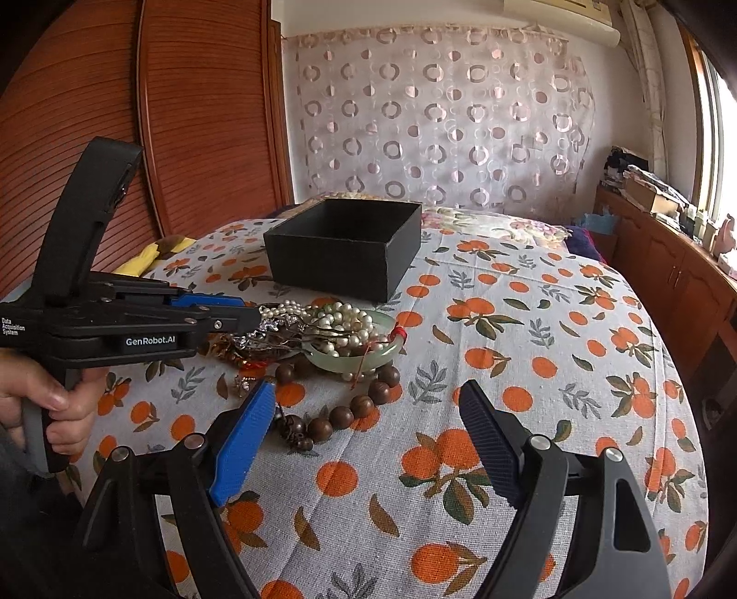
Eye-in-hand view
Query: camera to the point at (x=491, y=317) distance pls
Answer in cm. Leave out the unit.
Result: 22.7
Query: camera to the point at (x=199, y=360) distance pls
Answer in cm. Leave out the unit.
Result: 20.1
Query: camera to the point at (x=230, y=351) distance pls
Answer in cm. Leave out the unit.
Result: 20.0
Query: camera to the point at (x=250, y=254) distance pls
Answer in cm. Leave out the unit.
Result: 36.0
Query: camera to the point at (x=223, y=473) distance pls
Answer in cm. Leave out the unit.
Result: 6.0
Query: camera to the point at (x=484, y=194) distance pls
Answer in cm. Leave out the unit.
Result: 186.1
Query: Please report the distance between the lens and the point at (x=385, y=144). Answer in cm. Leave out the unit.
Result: 187.0
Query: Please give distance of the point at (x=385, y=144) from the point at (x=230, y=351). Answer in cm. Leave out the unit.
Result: 212.0
